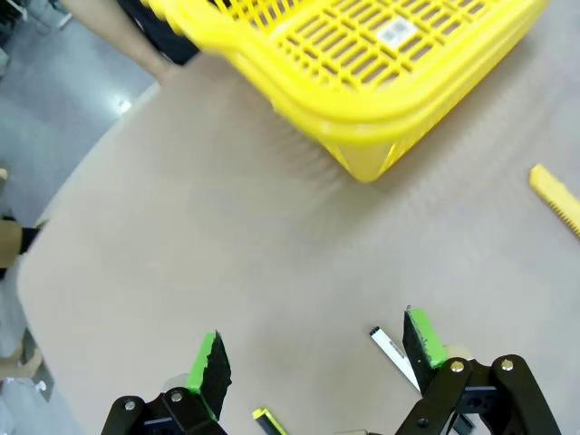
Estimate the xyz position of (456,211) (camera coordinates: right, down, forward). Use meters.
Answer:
(0.139, -0.007, 0.249)

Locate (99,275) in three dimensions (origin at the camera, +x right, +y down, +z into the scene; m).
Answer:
(-0.208, 0.061, 0.316)

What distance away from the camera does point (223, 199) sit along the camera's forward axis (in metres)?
0.294

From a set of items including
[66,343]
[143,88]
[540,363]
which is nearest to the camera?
[540,363]

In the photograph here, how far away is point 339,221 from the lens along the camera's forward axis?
269mm

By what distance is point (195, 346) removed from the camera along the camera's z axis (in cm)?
27.9

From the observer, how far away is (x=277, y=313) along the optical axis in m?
0.268

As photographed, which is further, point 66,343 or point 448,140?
point 66,343

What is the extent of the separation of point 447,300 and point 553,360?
0.430ft

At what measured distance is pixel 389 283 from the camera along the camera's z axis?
25.3cm

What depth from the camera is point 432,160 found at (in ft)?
0.851

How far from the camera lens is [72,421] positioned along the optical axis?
4.145 feet

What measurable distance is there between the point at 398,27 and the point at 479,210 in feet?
0.636

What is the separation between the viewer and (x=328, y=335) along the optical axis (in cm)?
25.7

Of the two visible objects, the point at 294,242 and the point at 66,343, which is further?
the point at 66,343

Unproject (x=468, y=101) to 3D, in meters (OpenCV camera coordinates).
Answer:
(0.167, -0.110, 0.259)

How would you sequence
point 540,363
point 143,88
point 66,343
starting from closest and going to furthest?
point 540,363, point 66,343, point 143,88

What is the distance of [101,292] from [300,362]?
0.738ft

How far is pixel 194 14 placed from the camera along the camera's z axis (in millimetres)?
174

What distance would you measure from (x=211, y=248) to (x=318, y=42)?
23.0 centimetres

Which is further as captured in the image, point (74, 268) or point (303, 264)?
point (74, 268)

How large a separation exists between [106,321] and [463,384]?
343 millimetres

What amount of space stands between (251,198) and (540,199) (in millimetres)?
264
